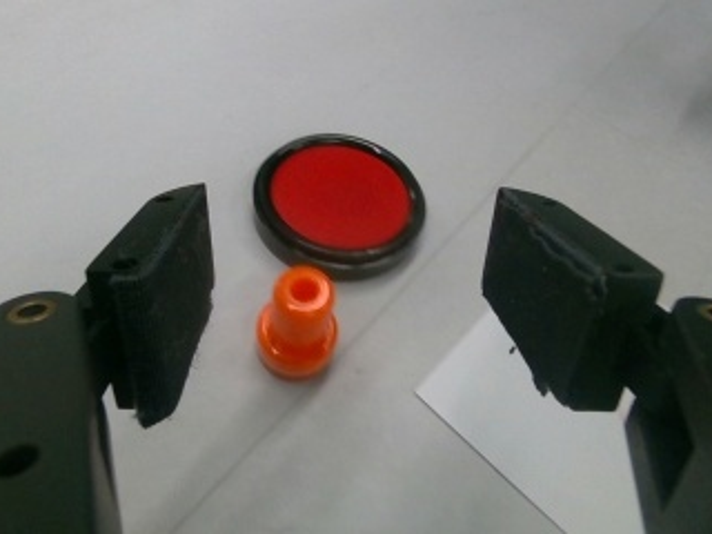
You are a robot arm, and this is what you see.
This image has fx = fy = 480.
Give the depth of point (608, 288) relative to the camera. I need it in centimetres. Round it. Don't use digits. -> Eight centimetres.
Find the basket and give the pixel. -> Not in frame.
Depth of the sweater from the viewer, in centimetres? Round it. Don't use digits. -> Not in frame.
